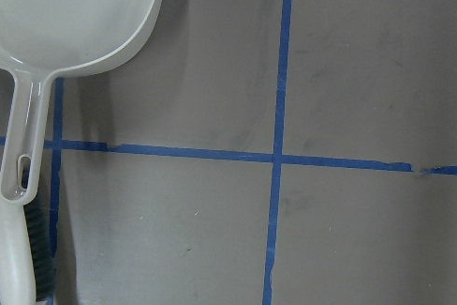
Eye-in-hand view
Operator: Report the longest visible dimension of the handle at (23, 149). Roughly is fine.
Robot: Somewhere around 12 cm.
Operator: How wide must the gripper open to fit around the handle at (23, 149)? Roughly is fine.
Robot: That'd be about 3 cm.
